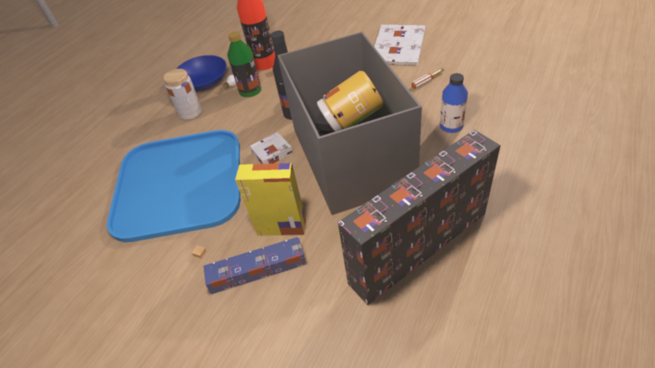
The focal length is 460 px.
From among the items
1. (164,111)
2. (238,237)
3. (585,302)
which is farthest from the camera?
(164,111)

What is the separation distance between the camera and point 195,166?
1.114m

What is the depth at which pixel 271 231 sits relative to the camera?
93.7cm

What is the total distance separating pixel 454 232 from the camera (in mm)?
874

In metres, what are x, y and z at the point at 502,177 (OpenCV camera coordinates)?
(0.378, -0.014, 0.982)

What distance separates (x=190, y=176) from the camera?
1091mm

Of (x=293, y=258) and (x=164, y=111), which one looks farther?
(x=164, y=111)

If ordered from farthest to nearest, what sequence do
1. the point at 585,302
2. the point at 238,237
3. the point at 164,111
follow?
the point at 164,111 > the point at 238,237 > the point at 585,302

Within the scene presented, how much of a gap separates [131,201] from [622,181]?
1071 mm

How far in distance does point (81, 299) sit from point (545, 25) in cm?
140.7

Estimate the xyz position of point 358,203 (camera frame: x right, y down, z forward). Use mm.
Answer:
(67, 41, 966)

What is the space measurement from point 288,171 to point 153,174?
0.459m

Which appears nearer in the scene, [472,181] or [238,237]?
[472,181]

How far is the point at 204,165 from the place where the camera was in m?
1.112

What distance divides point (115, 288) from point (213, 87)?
66.2 centimetres

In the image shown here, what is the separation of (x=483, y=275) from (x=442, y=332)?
0.139 meters

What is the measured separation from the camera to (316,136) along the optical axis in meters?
0.822

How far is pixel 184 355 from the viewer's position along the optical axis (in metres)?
0.796

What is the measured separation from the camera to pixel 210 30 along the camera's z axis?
5.152 feet

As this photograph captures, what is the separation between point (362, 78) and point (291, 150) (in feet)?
0.957

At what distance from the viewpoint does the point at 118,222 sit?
1019 millimetres

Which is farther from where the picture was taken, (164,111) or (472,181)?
(164,111)

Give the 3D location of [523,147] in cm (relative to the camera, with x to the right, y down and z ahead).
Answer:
(44.5, -8.2, 103.3)
